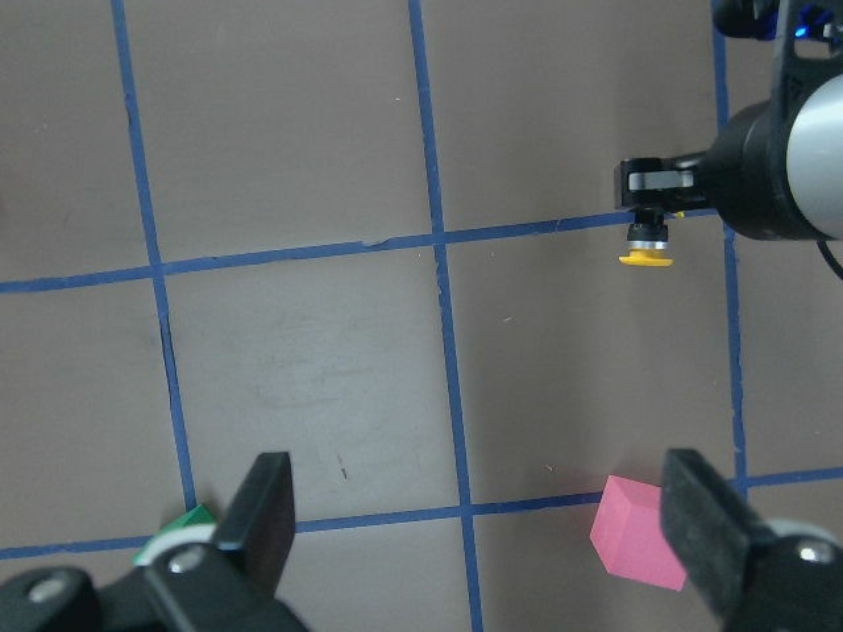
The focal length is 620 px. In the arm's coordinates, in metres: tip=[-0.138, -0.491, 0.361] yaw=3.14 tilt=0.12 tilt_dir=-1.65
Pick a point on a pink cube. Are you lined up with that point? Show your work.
Pink cube: pixel (634, 549)
Spot straight below the gripper: (452, 323)
Error right in the picture ~ 0.135 m
Error up in the picture ~ -0.171 m
Picture right, in the arm's axes = (cos(yaw), sin(yaw)) = (cos(3.14), sin(3.14)) = (-1.000, 0.002)
Picture up, in the arm's axes = (-sin(yaw), cos(yaw)) = (-0.002, -1.000)
Move = error right * picture right + error up * picture up = 0.135 * (-1.000, 0.002) + (-0.171) * (-0.002, -1.000) = (-0.135, 0.171) m
New position = tip + move = (-0.138, -0.491) + (-0.135, 0.171) = (-0.273, -0.320) m
Distance to move = sqrt((-0.135)**2 + 0.171**2) = 0.218 m
Lined up (within 0.02 m)? 0.218 >= 0.02, so no
